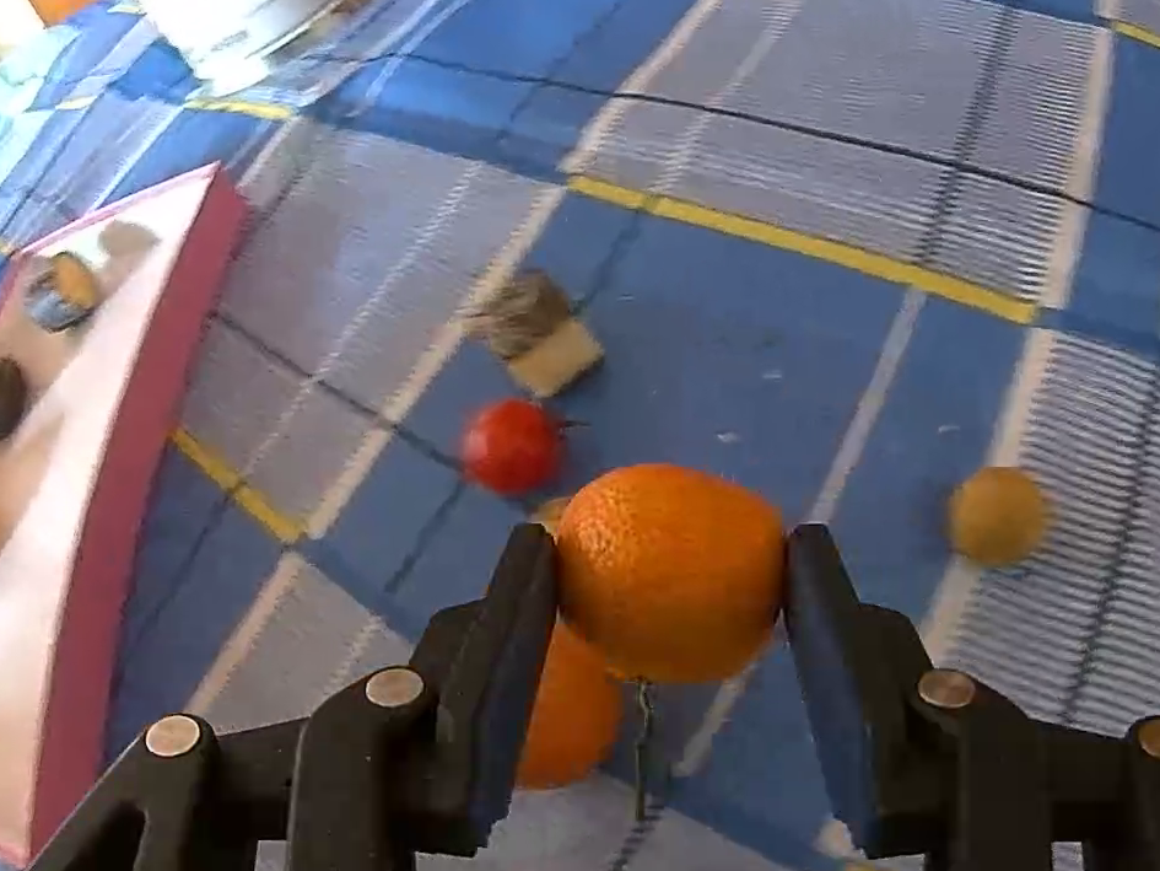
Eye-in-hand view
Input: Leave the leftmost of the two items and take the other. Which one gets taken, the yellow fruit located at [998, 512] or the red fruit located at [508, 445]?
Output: the yellow fruit
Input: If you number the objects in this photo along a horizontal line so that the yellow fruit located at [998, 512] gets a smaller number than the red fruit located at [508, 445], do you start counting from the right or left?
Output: right
